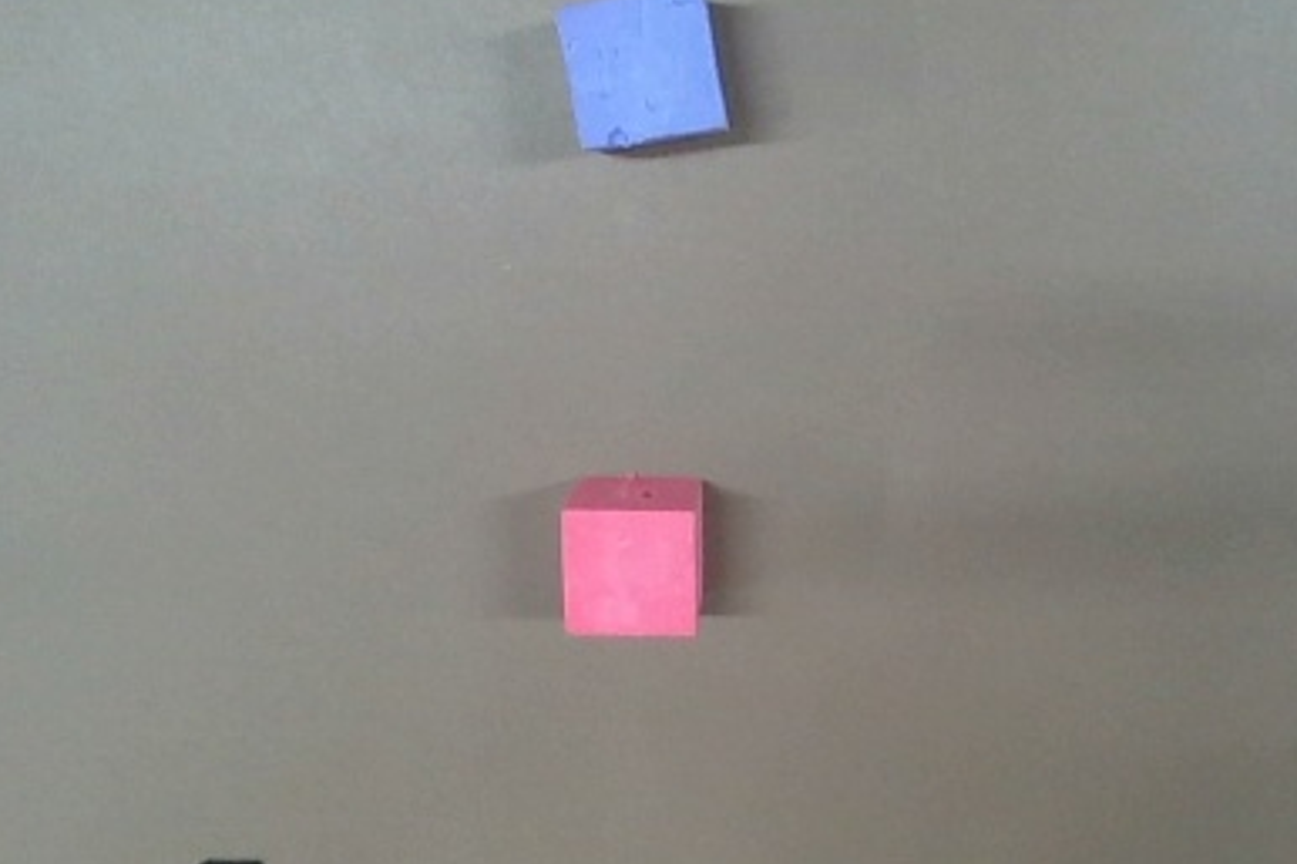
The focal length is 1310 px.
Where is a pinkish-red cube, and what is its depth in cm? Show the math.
Position in the image: (633, 559)
Edge pixels: (635, 475), (635, 637)
Size in the image = 637 - 475 = 162 px
Physical size ≈ 7.7 cm
Distance = focal length * physical size / size in the image = 1310 * 7.7 / 162 = 62.3 cm
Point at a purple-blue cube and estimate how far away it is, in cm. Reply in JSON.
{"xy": [643, 68], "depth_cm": 53.7}
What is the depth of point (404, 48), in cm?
59.3
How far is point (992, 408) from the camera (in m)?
0.622
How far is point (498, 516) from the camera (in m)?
0.638
